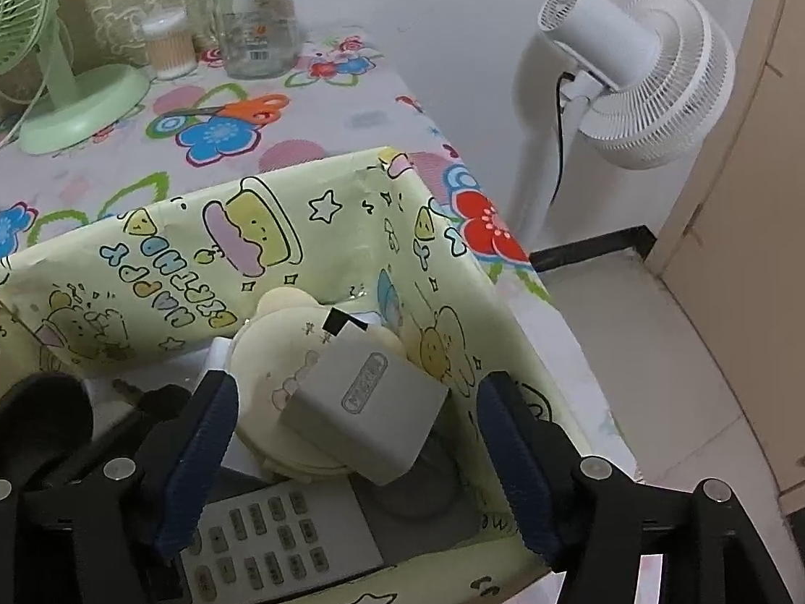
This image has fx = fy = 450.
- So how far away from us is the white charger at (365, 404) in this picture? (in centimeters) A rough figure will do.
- Estimated at 14 cm.
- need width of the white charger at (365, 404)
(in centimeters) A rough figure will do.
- 5 cm or so.
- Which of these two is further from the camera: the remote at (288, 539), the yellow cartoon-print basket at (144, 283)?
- Looks like the yellow cartoon-print basket.
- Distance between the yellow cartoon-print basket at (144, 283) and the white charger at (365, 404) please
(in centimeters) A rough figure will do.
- About 10 cm apart.
